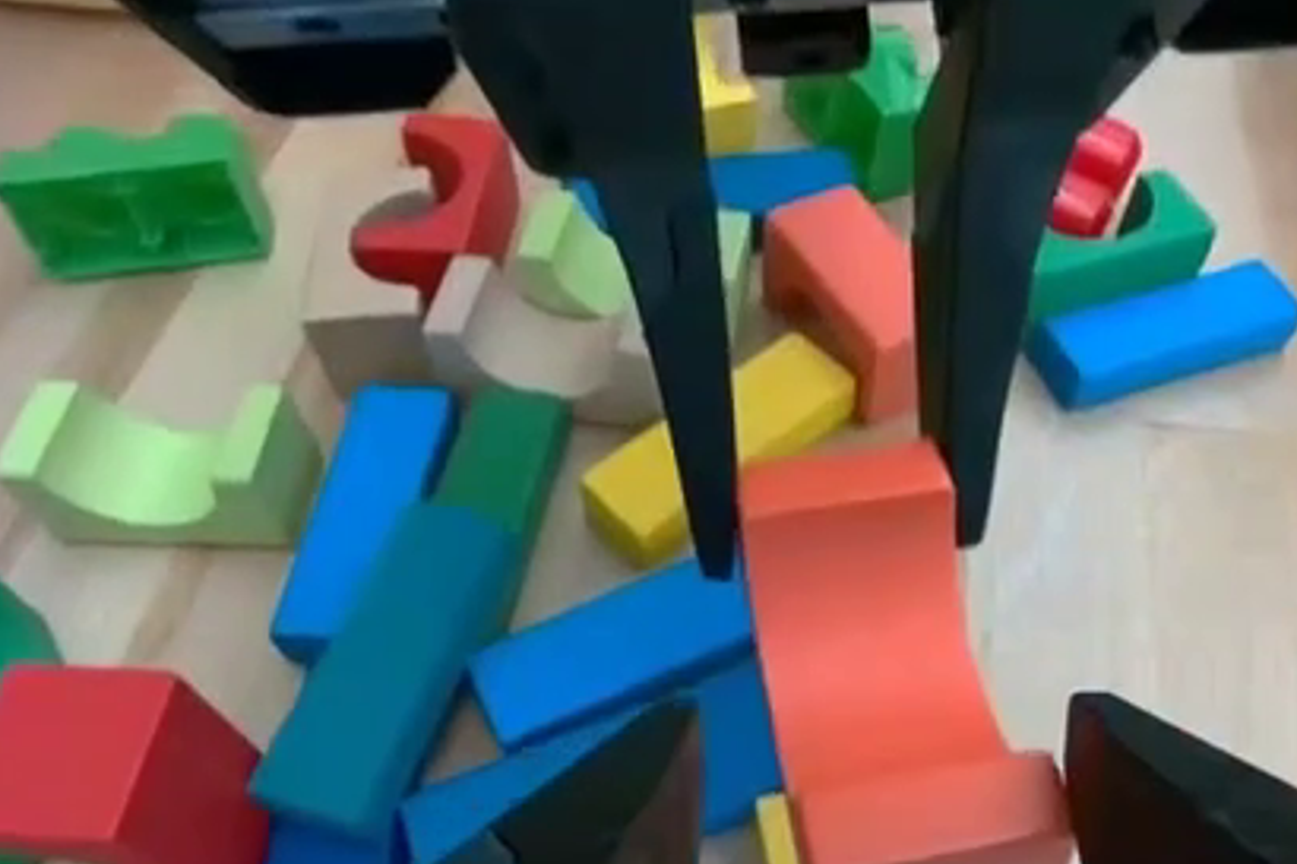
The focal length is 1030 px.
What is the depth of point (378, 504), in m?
0.245
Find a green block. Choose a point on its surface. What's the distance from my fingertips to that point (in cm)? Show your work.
Where the fingertips would meet: at (881, 743), depth ≈ 10.9 cm
Green block: at (124, 204), depth ≈ 29.4 cm
Ahead = object depth − fingertip depth = 29.4 − 10.9 = 18.5 cm
Right of the fingertips ≈ -20.0 cm
Down from the fingertips ≈ -12.4 cm
Total distance = √(ahead² + right² + down²) = √(18.5² + (-20.0)² + (-12.4)²) = 29.9 cm
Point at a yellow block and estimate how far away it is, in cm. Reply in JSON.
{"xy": [792, 384], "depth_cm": 27.0}
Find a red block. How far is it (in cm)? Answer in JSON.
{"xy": [96, 783], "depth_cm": 16.1}
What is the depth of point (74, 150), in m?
0.291
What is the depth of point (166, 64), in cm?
36.8
